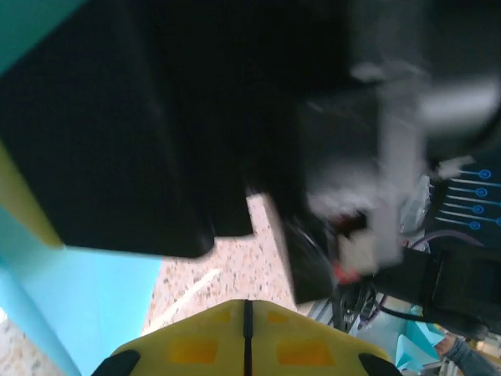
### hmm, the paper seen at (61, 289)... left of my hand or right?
left

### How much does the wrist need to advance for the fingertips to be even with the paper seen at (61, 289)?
22 millimeters

